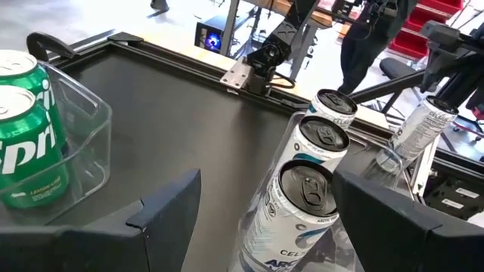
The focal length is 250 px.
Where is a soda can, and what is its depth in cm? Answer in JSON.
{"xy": [318, 143], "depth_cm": 23.5}
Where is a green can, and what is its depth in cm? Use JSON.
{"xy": [31, 153], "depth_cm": 23.2}
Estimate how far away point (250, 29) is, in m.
2.74
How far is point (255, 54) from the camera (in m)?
0.52
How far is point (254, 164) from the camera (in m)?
0.42
